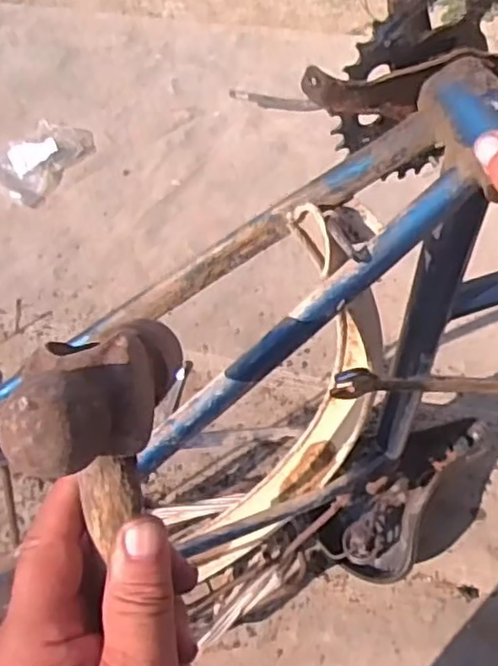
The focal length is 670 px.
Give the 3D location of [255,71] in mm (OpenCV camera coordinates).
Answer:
(12, -505, 1297)

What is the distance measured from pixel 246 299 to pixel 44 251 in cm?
34.1

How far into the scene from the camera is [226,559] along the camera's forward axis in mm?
732

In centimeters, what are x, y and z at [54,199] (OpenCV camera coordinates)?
(-33.2, -22.7, 113.9)

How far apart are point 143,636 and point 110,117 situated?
1.157 metres

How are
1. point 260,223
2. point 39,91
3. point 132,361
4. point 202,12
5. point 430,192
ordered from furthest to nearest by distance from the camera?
point 202,12, point 39,91, point 260,223, point 430,192, point 132,361

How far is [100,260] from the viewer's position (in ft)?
3.547

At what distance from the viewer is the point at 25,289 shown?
105.0 cm

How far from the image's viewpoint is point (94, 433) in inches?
8.07

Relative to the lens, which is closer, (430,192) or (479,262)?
(430,192)

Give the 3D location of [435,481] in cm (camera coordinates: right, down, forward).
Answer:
(21.2, 16.9, 76.1)

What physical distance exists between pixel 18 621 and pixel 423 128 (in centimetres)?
30.3

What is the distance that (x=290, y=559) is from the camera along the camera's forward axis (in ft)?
2.392

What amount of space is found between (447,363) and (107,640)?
807mm

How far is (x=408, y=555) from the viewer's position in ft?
2.454

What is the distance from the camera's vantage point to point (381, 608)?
2.558ft

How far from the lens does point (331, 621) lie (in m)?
0.778

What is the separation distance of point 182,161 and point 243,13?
43.6 cm

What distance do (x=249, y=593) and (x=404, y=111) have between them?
1.725 feet

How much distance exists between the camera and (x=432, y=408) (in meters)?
0.919

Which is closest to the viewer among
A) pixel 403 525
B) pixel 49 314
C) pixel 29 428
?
pixel 29 428

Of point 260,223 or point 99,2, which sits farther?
point 99,2
